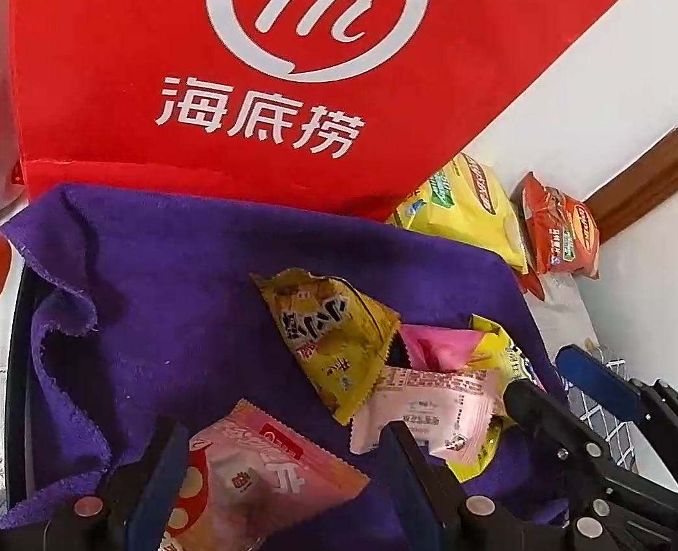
[request] how far is the red bag located at column 291, row 28 from the point at column 399, row 292 in real life
(A) 2.1 centimeters (B) 8.9 centimeters (C) 4.3 centimeters (D) 18.3 centimeters
[reply] (D)
[request] Can you tell if the red bag located at column 291, row 28 is closer to the camera than the point at column 399, row 292?
(A) Yes (B) No
[reply] (A)
[request] Which would the camera see as farther away: the point at column 269, row 376 or the point at column 245, row 10?
(A) the point at column 245, row 10 (B) the point at column 269, row 376
[reply] (B)
[request] Estimate, in the real 3D scene, the distance from the point at column 269, row 376 to the point at column 331, row 295.
(A) 12.3 centimeters (B) 5.9 centimeters
[reply] (B)
[request] which is nearer, the point at column 302, row 247 or the point at column 331, row 295
(A) the point at column 331, row 295 (B) the point at column 302, row 247
[reply] (A)
[request] Not the pixel distance, the real one: how far is the point at column 245, row 10 from the point at column 316, row 194?
(A) 11.5 centimeters (B) 7.3 centimeters
[reply] (A)
